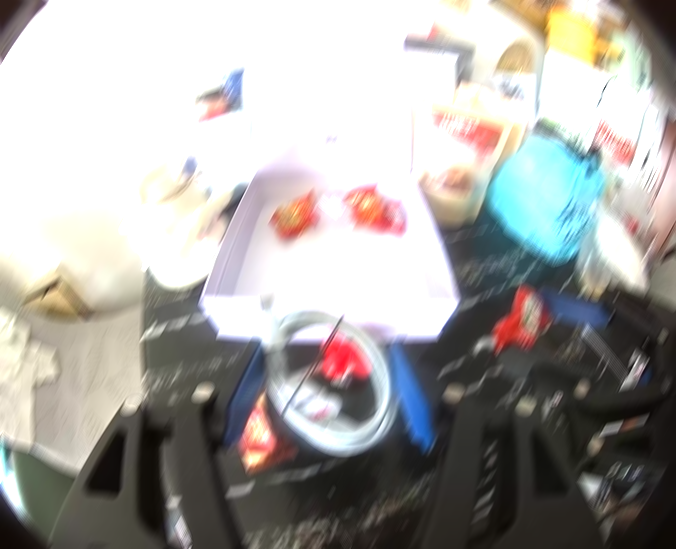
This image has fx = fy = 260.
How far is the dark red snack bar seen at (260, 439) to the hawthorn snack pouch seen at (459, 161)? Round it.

37 cm

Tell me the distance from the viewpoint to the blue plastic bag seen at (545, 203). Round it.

25 cm

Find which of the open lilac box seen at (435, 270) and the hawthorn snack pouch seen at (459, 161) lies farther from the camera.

the hawthorn snack pouch

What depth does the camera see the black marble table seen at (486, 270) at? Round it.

29 cm

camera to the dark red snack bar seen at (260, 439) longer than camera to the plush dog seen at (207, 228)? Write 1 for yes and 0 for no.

0

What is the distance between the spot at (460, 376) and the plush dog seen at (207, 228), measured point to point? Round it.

28 cm

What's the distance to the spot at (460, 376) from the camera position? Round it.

21 cm

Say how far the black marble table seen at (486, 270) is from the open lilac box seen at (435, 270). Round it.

11 cm

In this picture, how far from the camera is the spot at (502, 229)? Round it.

35 cm

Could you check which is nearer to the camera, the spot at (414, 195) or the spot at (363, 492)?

the spot at (363, 492)

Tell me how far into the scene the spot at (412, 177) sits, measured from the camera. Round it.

35 cm

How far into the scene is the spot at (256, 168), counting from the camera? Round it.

34 cm

